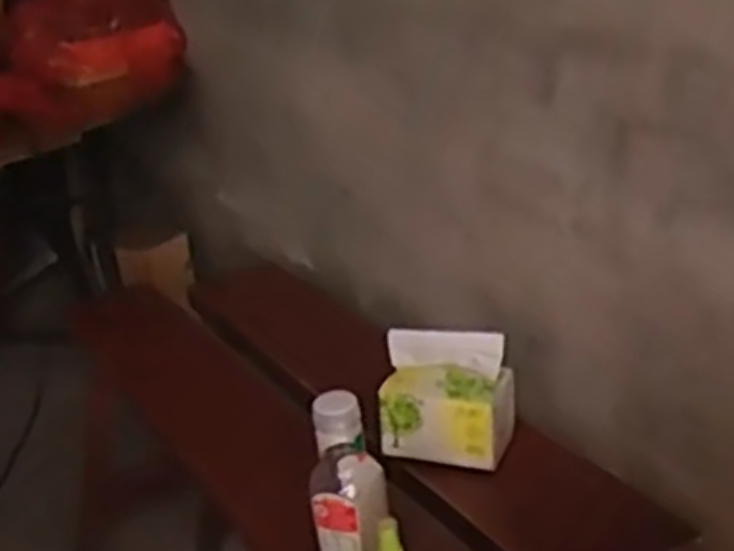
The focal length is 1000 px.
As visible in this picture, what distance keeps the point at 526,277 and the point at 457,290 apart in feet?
0.684

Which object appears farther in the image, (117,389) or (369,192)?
(369,192)

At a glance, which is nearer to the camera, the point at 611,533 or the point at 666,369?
the point at 611,533

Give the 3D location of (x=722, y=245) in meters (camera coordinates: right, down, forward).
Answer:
(0.360, -0.031, 1.010)

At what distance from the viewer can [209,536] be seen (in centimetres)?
167.0

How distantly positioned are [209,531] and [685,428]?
86.0 cm

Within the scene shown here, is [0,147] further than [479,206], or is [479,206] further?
[0,147]

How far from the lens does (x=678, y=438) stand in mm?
1143

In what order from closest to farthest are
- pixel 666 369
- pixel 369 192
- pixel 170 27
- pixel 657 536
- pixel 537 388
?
pixel 657 536
pixel 666 369
pixel 537 388
pixel 369 192
pixel 170 27

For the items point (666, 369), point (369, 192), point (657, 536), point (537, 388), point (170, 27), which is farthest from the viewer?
point (170, 27)

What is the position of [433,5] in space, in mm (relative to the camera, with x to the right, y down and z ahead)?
(88, -361, 1334)

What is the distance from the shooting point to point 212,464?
5.261 feet

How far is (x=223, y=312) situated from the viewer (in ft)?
4.895

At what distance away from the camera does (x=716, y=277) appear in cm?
103.0

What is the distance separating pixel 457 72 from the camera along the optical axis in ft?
4.390

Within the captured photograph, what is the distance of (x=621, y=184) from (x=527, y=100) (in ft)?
0.584

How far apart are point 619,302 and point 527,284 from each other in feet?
0.554

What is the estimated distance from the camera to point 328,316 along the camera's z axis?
5.266 feet

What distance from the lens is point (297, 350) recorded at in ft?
5.243

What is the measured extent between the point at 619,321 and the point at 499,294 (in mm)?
230

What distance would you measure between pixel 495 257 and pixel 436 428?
368 millimetres

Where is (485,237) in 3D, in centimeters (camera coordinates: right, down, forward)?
(16.5, -5.3, 138.2)

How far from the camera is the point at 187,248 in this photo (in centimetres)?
224.2
